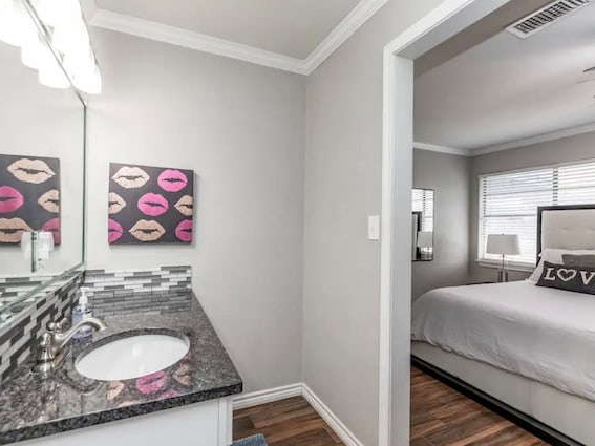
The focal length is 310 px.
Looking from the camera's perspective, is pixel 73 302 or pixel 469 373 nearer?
pixel 73 302

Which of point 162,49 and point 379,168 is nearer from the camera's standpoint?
point 379,168

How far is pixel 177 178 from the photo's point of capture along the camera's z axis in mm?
1952

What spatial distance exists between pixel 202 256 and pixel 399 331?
1280mm

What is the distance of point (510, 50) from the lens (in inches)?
88.8

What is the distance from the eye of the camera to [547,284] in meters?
3.33

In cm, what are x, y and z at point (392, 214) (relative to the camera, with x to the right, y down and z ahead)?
(46, -4, 153)

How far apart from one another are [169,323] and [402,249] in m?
1.15

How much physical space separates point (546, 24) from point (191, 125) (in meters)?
2.20

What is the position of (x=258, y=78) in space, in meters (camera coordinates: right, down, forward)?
(-0.28, -1.04, 2.25)

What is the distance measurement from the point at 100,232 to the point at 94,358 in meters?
0.89

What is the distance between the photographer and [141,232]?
188 cm

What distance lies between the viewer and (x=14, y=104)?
100 centimetres

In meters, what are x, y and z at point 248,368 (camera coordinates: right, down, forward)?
(-0.35, 1.03, 2.22)

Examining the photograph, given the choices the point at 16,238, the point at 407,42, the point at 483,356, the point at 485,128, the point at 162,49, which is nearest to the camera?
the point at 16,238

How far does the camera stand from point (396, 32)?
1536 millimetres

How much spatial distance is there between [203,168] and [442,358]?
2.55 meters

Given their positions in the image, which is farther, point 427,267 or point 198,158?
point 427,267

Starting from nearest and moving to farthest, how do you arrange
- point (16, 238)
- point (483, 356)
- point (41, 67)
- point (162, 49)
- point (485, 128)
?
point (16, 238)
point (41, 67)
point (162, 49)
point (483, 356)
point (485, 128)

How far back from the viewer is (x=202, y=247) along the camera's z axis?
2.07 meters

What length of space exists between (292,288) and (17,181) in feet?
5.70

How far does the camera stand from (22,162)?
42.7 inches

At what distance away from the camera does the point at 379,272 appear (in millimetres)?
1623
